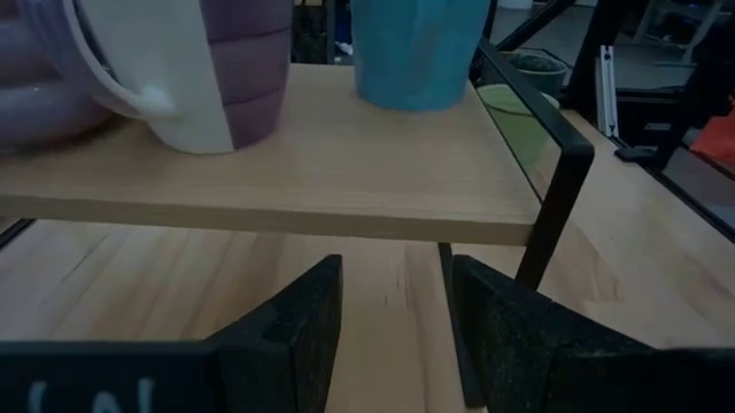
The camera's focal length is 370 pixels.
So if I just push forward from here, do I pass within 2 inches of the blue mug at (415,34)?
nope
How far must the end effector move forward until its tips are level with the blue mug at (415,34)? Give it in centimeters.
approximately 11.8 centimeters
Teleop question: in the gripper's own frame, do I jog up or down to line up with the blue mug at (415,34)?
up
